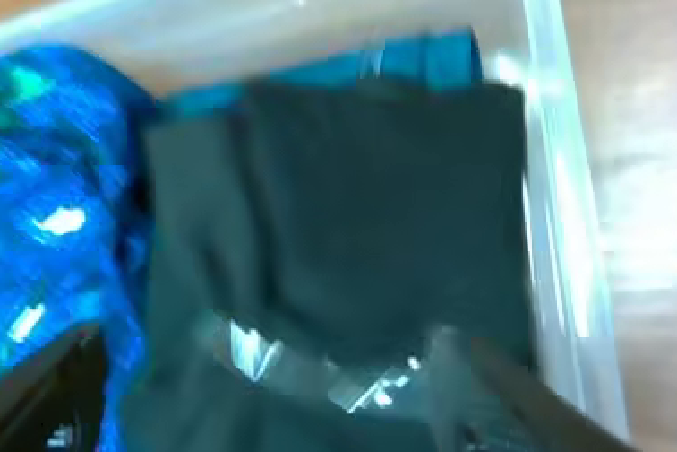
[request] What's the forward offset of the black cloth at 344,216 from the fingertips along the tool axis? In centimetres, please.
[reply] 14.1 cm.
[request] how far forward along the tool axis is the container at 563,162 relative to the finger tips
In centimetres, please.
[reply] 8.5 cm.
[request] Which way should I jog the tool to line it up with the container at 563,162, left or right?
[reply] Right.
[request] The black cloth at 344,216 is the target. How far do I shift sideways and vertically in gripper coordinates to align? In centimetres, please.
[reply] Right 3.3 cm and down 6.1 cm.
